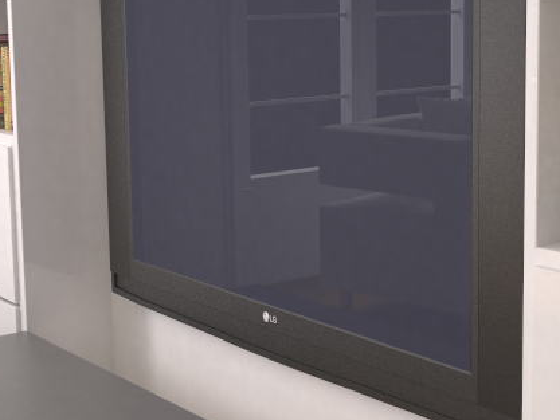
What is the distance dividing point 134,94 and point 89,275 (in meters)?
0.67

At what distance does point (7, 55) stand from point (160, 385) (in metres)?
1.09

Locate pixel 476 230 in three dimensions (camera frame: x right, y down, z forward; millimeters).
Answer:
(386, 40, 2329)

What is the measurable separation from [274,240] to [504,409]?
79cm

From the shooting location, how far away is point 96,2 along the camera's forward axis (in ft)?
11.8

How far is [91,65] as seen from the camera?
3633 millimetres

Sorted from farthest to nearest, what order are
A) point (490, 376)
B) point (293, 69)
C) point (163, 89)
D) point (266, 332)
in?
1. point (163, 89)
2. point (266, 332)
3. point (293, 69)
4. point (490, 376)

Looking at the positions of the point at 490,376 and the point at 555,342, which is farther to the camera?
the point at 490,376

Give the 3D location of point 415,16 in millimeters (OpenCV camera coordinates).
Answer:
(275, -393, 2391)

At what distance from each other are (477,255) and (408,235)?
0.20 meters

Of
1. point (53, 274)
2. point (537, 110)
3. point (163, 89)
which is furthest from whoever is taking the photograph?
point (53, 274)

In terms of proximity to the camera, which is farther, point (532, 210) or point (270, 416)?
point (270, 416)

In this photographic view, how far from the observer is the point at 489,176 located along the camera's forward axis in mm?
2279

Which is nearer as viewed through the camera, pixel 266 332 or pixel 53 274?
pixel 266 332

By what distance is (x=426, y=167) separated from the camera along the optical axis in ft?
7.95

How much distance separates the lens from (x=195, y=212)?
317cm

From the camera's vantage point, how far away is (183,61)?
10.3 feet

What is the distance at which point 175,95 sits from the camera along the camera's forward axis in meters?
3.18

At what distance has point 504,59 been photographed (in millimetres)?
2208

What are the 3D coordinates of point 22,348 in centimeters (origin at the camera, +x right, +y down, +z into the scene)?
(-73, 39, 346)

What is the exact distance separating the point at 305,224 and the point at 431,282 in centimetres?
43

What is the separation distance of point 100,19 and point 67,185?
512 mm

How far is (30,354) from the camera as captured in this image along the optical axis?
3397 mm
